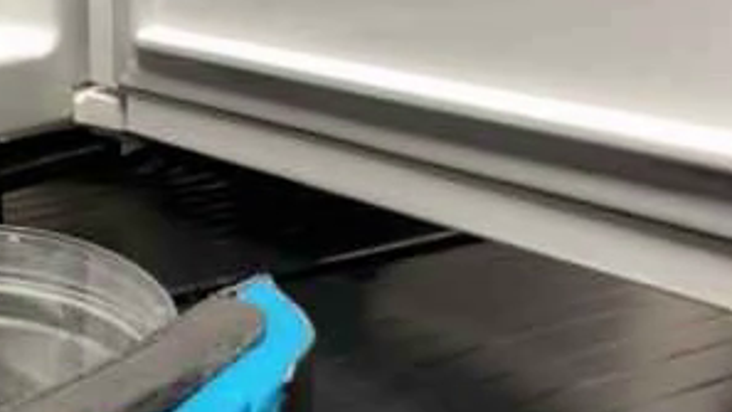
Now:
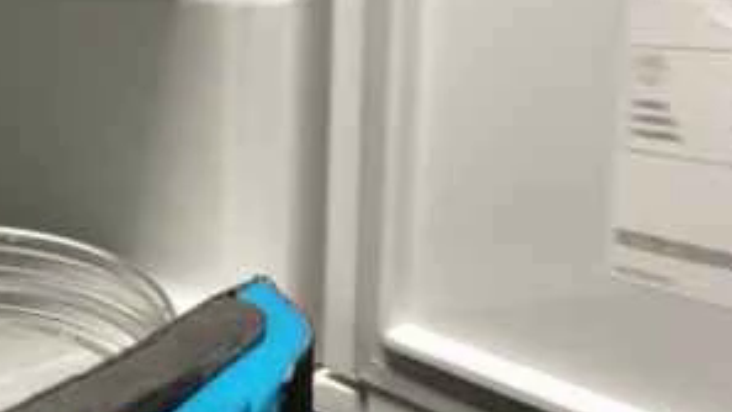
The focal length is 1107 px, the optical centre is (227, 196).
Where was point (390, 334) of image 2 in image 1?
[141, 34]
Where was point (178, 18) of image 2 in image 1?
out of view
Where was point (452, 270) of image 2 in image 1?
out of view
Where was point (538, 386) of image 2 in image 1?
[252, 52]
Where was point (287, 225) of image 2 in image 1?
out of view
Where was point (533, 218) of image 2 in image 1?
out of view
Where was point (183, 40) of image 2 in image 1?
out of view
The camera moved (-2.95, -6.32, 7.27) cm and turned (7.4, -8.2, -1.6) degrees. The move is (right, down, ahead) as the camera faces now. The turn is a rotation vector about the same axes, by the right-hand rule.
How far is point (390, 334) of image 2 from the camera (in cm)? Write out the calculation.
In image 1: (141, 34)
Lens distortion: small
With the camera's turn undone = (141, 34) rotated by (-7.4, 8.2, 1.6) degrees = (302, 178)
Disparity in y = 178 - 334 = -156 px
Pixels from centre = 178 - 196 = -18 px
Depth = (focal length · move down - pixels from centre · move ahead) / disparity = (1107 · (-6.32) - (-18) · 7.27) / (-156) = (-6996.24 - (-130.86)) / (-156) = -6865.38 / (-156) = 44.0 cm
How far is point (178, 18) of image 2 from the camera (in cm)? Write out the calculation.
In image 1: out of view, so can't triangulate
Depth by eye ≈ 51.9 cm
